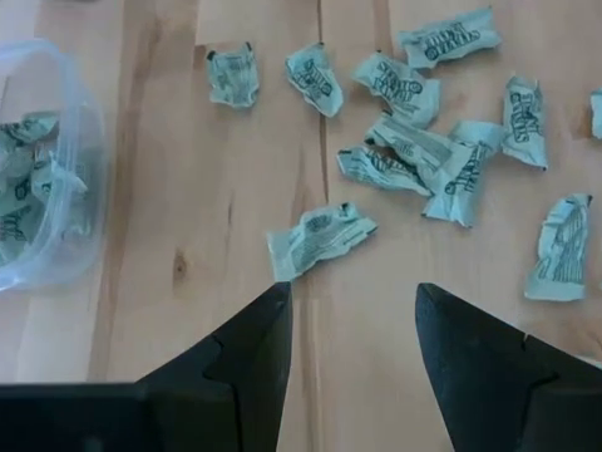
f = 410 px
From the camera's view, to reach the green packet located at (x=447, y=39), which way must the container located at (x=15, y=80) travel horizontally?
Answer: right
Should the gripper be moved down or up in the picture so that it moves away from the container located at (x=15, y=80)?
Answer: down
